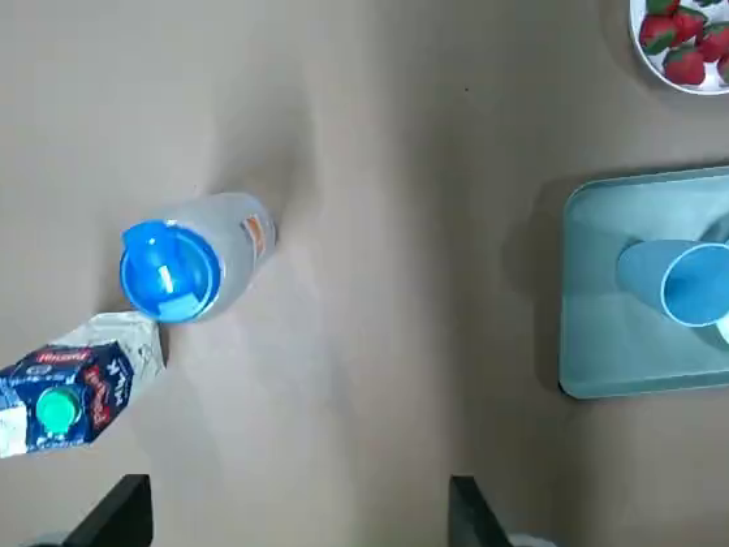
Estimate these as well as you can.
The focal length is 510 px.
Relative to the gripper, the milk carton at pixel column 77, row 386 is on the left.
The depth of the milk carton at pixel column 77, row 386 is 40.8 cm.
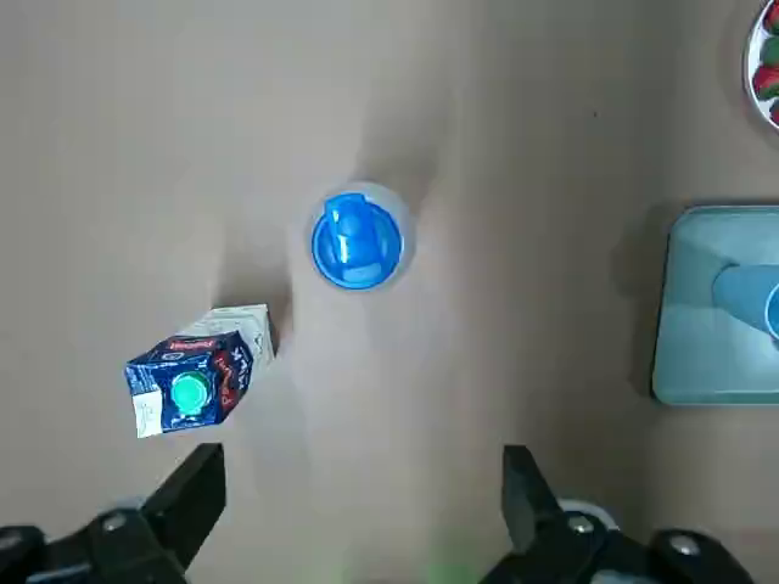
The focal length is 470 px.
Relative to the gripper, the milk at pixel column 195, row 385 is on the left.
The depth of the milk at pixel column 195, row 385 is 40.1 cm.
